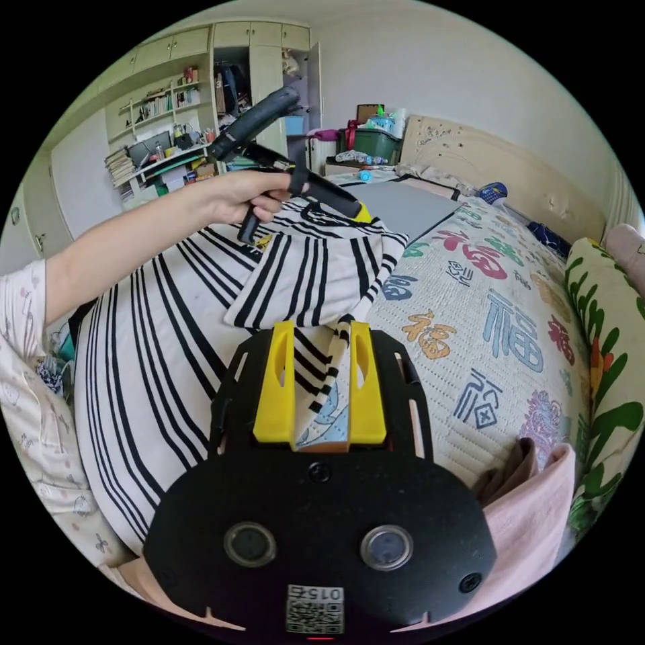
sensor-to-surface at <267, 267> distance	29.3 cm.
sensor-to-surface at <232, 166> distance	171.6 cm.
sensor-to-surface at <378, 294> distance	26.0 cm.
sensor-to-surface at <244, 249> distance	34.0 cm.
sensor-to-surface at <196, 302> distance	25.5 cm.
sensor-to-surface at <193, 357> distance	19.6 cm.
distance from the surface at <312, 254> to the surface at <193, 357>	24.1 cm.
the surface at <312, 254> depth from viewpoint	31.1 cm.
